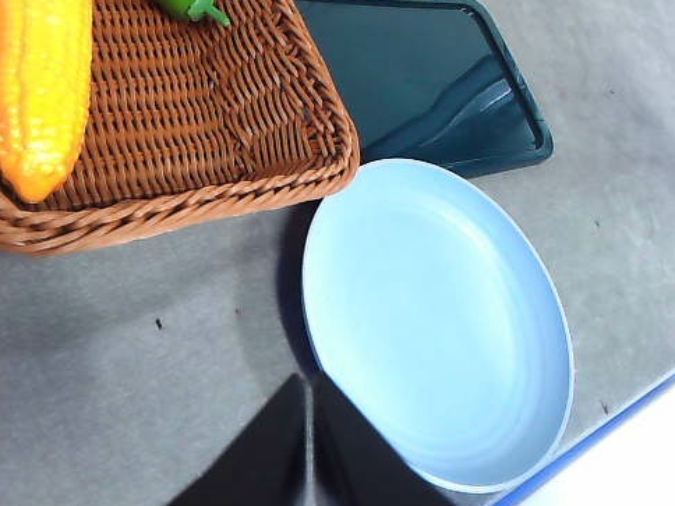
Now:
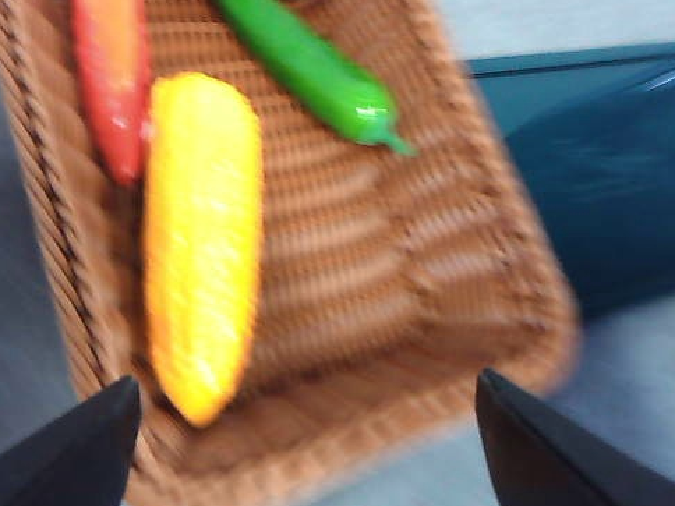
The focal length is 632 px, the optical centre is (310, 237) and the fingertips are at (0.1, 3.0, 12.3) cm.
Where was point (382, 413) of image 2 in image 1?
[207, 195]
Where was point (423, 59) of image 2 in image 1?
out of view
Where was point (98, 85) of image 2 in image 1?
out of view
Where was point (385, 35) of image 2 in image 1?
out of view
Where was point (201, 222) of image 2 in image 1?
[35, 30]
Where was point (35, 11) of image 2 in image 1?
out of view
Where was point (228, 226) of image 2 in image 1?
[60, 38]
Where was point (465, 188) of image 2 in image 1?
[280, 54]
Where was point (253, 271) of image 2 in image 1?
[84, 79]
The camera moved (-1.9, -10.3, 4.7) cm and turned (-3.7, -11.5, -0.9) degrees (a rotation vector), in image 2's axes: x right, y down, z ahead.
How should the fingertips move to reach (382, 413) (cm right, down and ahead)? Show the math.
In image 1: (207, 195)
Lens distortion: small
With the camera's turn undone = (207, 195) rotated by (3.7, 11.5, 0.9) degrees = (336, 154)
Shift in y = 154 − 413 = -259 px
Pixels from centre = 154 − 237 = -83 px
Depth = (focal length × move down − pixels from centre × move ahead) ÷ shift = (632 × (-10.3) − (-83) × 4.7) ÷ (-259) = (-6509.6 − (-390.1)) ÷ (-259) = -6119.5 ÷ (-259) = 23.6 cm
Right of the camera = (x − centre x) × depth ÷ focal length = (382 − 310) × 23.6 ÷ 632 = 2.7 cm
Down from the camera = (y − centre y) × depth ÷ focal length = (413 − 237) × 23.6 ÷ 632 = 6.6 cm
Offset = (right, down, depth) − fingertips = (2.7, 6.6, 23.6) − (0.1, 3.0, 12.3) = (2.6, 3.6, 11.3) cm
Is that point where the fingertips would close? no
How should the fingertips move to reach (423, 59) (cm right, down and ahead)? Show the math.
In image 1: out of view, so can't triangulate
Estimated depth ≈ 30.9 cm
Right of the camera = (x − centre x) × depth ÷ focal length = (423 − 310) × 30.9 ÷ 632 = 5.5 cm
Down from the camera = (y − centre y) × depth ÷ focal length = (59 − 237) × 30.9 ÷ 632 = -8.7 cm
Offset = (right, down, depth) − fingertips = (5.5, -8.7, 30.9) − (0.1, 3.0, 12.3) = (5.4, -11.7, 18.6) cm
Is that point where the fingertips would close? no
